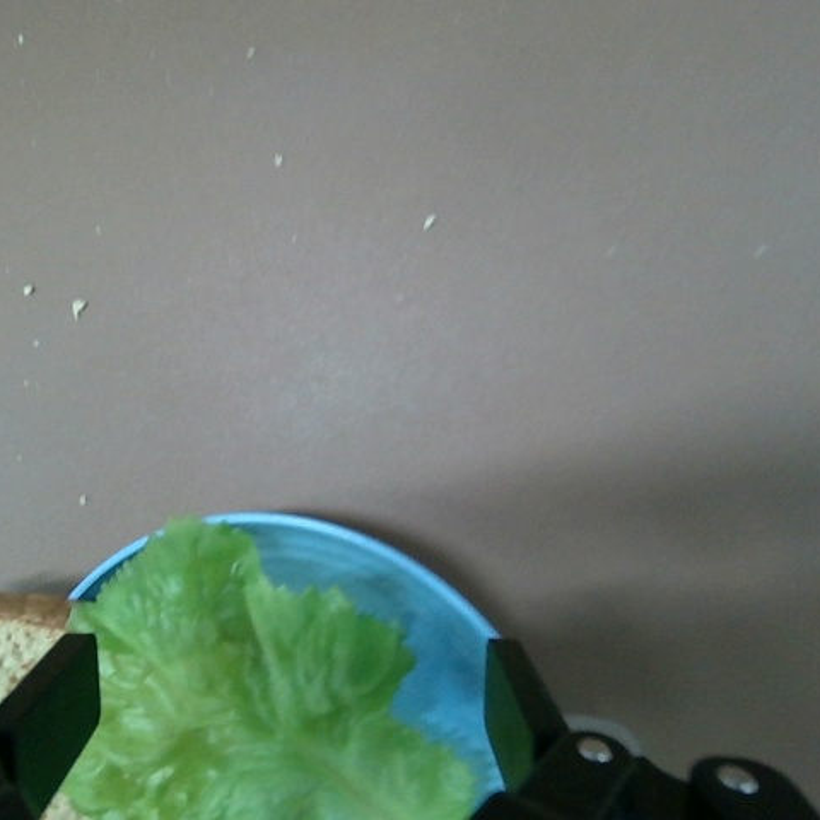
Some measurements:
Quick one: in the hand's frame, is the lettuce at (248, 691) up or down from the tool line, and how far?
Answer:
0.031 m down.
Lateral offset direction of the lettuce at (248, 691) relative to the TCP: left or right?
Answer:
Left.
